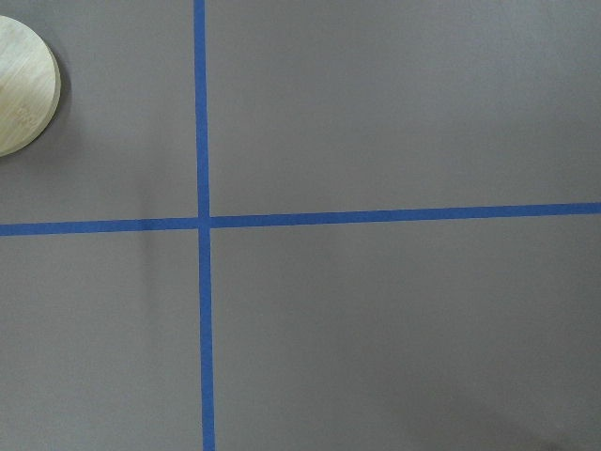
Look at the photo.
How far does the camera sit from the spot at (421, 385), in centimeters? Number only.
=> 37.6
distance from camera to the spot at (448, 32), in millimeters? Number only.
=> 401
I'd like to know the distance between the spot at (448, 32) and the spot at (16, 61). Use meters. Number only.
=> 0.380
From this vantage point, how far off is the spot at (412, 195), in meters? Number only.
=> 0.389
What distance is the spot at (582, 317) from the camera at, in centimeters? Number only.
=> 38.6
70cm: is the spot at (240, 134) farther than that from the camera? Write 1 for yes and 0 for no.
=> 0
